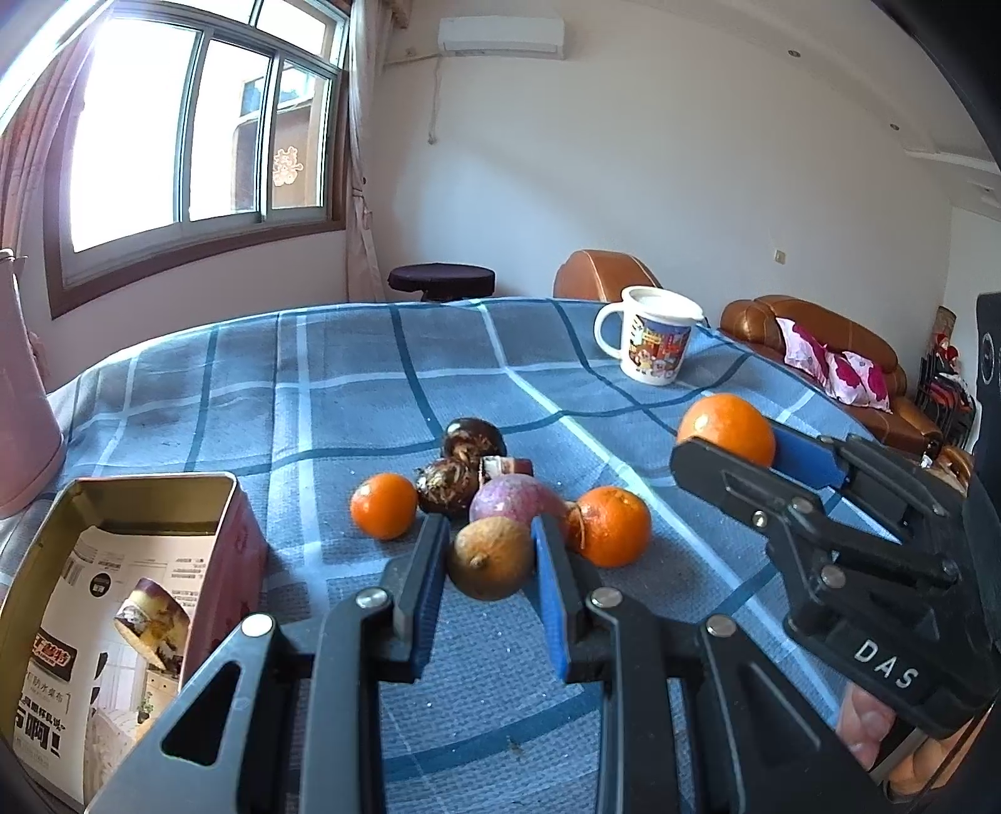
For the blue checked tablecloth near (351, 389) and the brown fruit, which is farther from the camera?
the blue checked tablecloth
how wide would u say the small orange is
3.8 cm
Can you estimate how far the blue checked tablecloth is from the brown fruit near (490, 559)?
26.8 cm
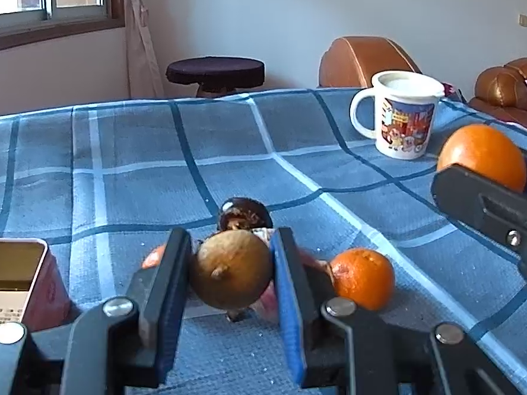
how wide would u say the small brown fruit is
2.5 cm
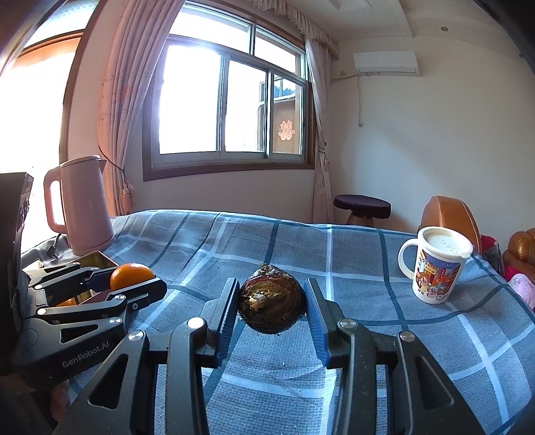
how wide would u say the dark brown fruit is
3.7 cm
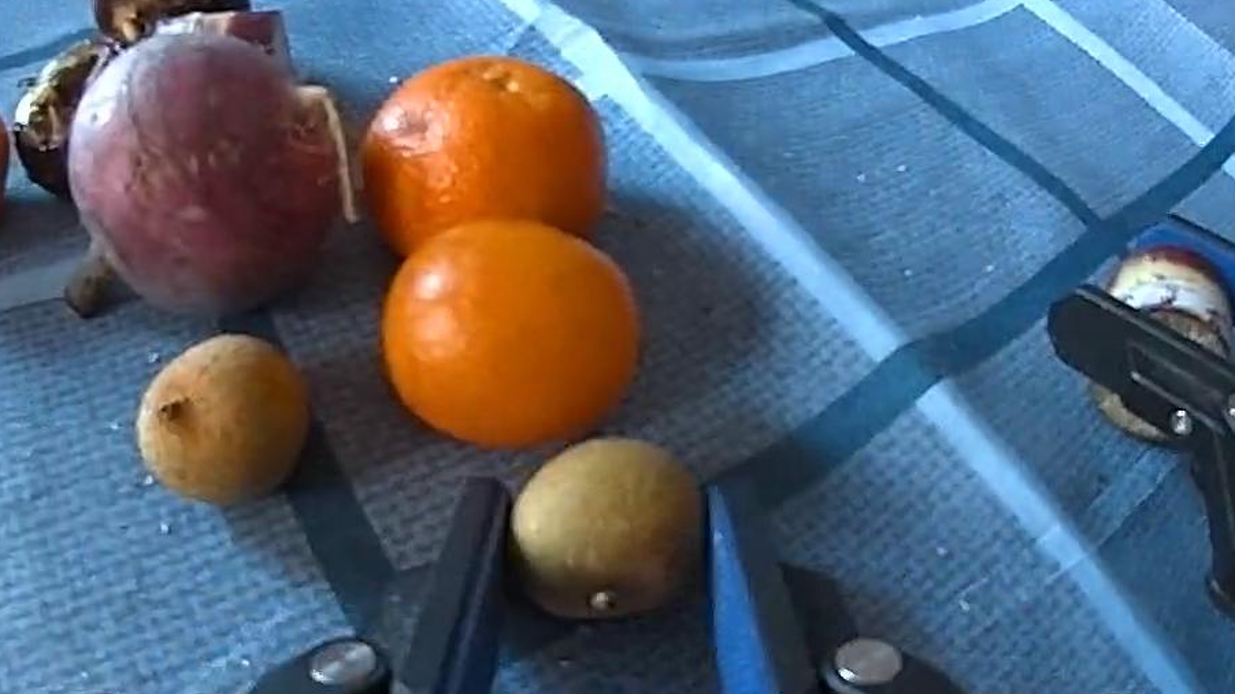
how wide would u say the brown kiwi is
2.6 cm
